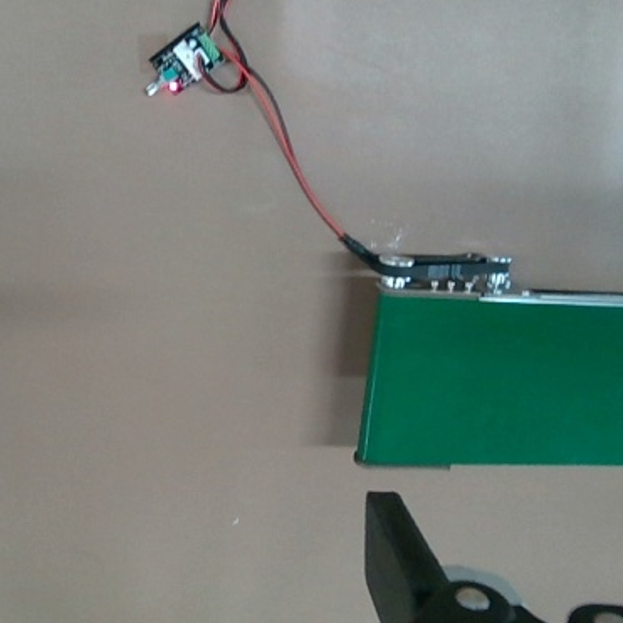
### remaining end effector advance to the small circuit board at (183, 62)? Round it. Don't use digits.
thirty-six centimetres

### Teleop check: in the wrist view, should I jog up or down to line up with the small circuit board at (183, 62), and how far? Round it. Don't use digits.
up: nineteen centimetres

